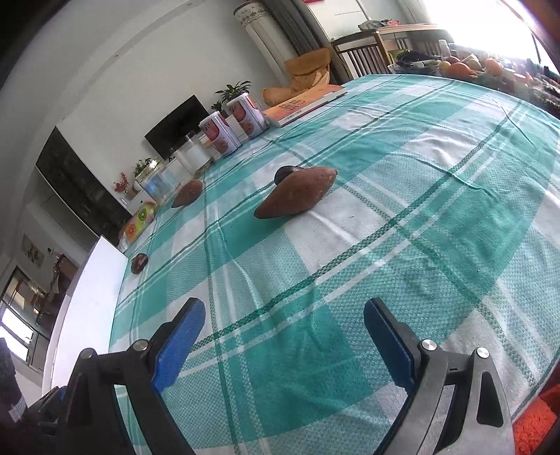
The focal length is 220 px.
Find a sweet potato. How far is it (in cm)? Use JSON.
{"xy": [302, 188], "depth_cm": 20.1}
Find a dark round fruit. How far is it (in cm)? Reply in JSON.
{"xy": [140, 259], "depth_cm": 35.6}
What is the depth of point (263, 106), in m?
2.466
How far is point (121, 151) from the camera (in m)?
2.177
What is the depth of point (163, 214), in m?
0.511
